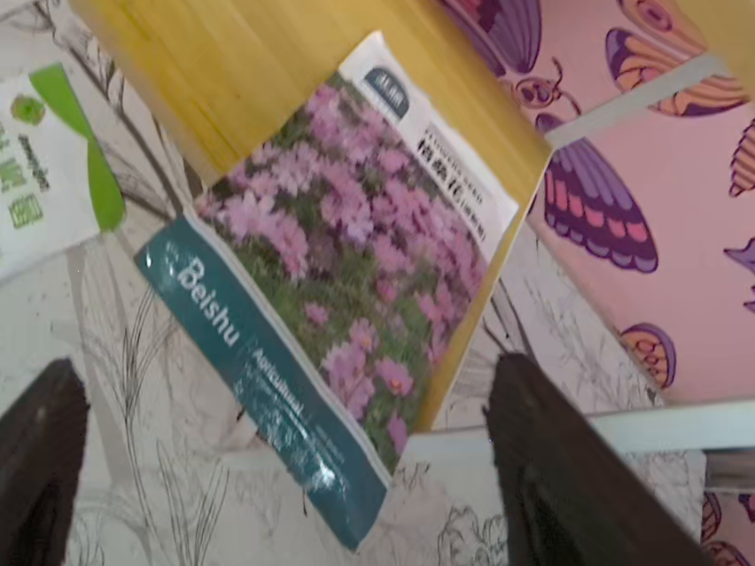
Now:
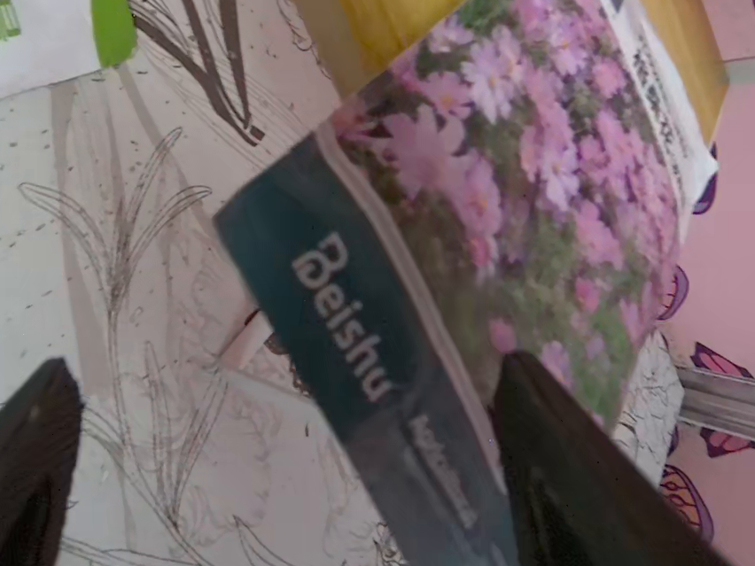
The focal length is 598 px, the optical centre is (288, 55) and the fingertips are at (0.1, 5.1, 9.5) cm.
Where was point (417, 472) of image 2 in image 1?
[263, 384]
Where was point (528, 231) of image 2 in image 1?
[334, 254]
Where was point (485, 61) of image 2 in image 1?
[288, 163]
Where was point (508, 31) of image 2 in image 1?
[306, 144]
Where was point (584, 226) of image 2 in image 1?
[380, 249]
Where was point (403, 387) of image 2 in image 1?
[246, 336]
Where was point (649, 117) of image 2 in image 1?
[435, 179]
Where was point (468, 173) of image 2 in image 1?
[278, 223]
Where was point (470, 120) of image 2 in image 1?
[277, 195]
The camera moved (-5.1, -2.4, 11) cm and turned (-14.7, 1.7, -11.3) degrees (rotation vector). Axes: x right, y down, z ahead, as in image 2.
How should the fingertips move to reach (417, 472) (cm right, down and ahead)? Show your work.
Same point in image 1: (263, 384)
Lens distortion: small
Corrected for the turn = (263, 384) rotated by (14.7, -1.7, 11.3) degrees = (205, 195)
Shift in y = 195 - 472 = -277 px
Pixels from centre = 195 - 55 = 140 px
Depth = (focal length · move down - pixels from centre · move ahead) / shift = (598 · (-2.4) - 140 · 11) / (-277) = (-1435.2 - 1540) / (-277) = -2975.2 / (-277) = 10.7 cm
Right of the camera ≈ 2.3 cm
Down from the camera ≈ 7.0 cm
Offset = (right, down, depth) - fingertips = (2.3, 7.0, 10.7) - (0.1, 5.1, 9.5) = (2.2, 1.9, 1.2) cm
If I closed now, would that point be between the fingertips? no
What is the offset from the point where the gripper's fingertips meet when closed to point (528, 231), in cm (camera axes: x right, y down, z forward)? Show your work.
Same point in image 1: (334, 254)
Lens distortion: small
Corrected for the turn = (334, 254) rotated by (14.7, -1.7, 11.3) degrees = (291, 98)
Shift in x = 291 - 528 = -237 px
Pixels from centre = 291 - 288 = 3 px
Depth = (focal length · move right - pixels from centre · move ahead) / shift = (598 · (-5.1) - 3 · 11) / (-237) = (-3049.8 - 33) / (-237) = -3082.8 / (-237) = 13.0 cm
Right of the camera ≈ 5.2 cm
Down from the camera ≈ 3.6 cm
Offset = (right, down, depth) - fingertips = (5.2, 3.6, 13.0) - (0.1, 5.1, 9.5) = (5.1, -1.5, 3.5) cm
If I closed now, would that point be between the fingertips? no
